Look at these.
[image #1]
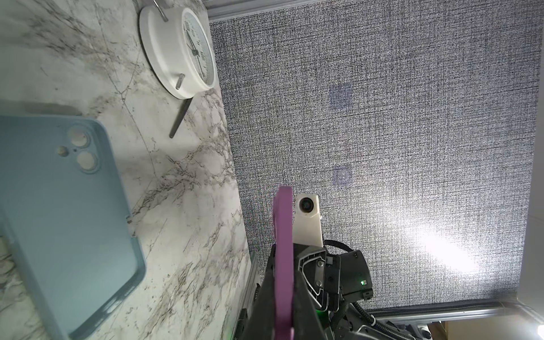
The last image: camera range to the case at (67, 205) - 142 millimeters
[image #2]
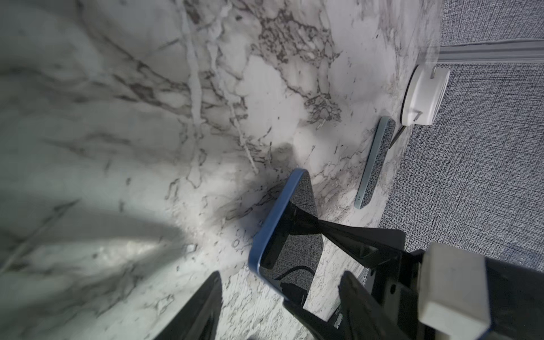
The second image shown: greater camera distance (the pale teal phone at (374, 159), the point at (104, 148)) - the pale teal phone at (374, 159)
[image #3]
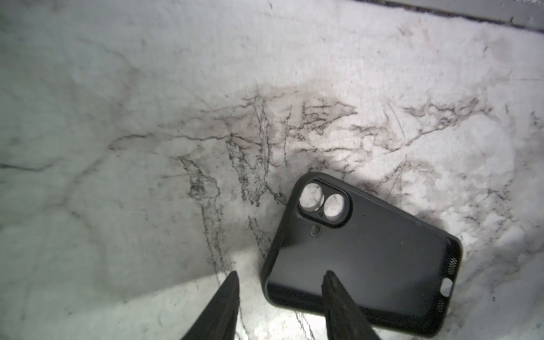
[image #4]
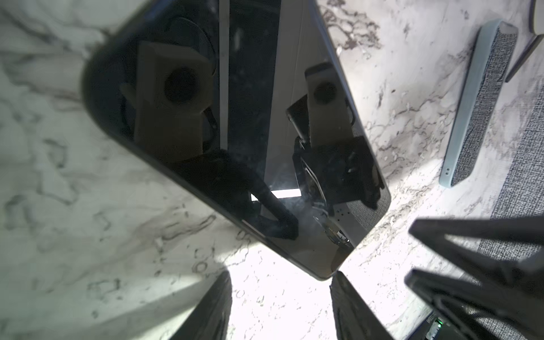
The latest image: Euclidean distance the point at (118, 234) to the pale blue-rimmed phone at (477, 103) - 282 millimeters
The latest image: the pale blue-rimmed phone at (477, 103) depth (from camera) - 181 millimeters
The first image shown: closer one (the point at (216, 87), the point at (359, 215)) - the point at (216, 87)
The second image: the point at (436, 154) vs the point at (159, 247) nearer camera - the point at (159, 247)
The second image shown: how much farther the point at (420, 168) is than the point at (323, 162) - 463 millimeters
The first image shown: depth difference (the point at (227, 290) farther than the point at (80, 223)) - 257 millimeters
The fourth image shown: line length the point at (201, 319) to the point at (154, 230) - 35 millimeters
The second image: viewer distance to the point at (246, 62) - 94 millimeters
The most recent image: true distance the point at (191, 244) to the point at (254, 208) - 30 millimeters
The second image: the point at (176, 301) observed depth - 103 millimeters
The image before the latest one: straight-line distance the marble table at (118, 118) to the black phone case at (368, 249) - 158 millimeters
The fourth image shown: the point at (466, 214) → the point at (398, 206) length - 258 millimeters
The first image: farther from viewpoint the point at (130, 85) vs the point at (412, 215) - the point at (412, 215)
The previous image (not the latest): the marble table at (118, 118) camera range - 87 millimeters
